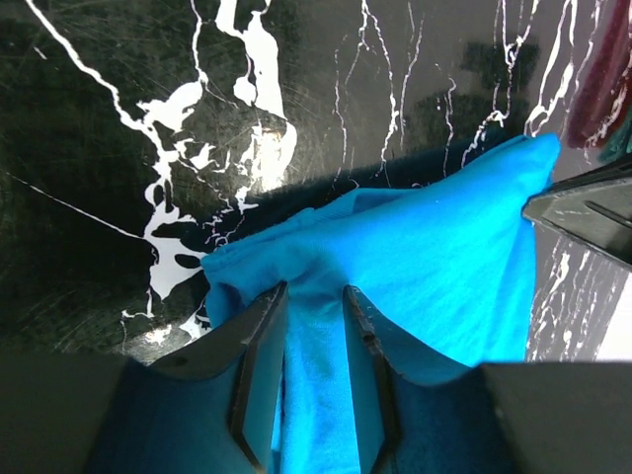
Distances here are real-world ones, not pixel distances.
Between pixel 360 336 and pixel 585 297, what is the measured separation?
47.0 cm

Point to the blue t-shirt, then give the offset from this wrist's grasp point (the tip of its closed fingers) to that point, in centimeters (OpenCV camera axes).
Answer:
(425,267), offset (5.2, -0.7, 3.1)

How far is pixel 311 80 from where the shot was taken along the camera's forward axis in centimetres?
13.6

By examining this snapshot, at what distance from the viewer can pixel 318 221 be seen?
5.83 inches

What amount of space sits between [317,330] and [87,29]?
0.399ft

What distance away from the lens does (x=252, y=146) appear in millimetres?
132

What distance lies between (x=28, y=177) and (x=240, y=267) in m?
0.066

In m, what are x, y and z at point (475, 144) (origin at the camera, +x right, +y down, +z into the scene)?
(0.086, -0.052, 0.209)

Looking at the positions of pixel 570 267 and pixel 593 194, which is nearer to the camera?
pixel 593 194

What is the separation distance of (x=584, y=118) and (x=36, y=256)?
0.338 metres

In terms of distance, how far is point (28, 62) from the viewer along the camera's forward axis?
0.295 ft

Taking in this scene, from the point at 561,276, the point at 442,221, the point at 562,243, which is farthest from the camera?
the point at 561,276

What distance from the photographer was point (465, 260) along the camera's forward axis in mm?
200

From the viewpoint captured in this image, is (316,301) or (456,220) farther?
(456,220)

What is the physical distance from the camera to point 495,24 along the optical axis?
18.5cm

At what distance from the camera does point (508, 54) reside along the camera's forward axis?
19.9cm

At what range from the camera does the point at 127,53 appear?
10.1 centimetres

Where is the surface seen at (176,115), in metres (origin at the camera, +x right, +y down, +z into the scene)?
(-0.042, -0.037, 0.113)
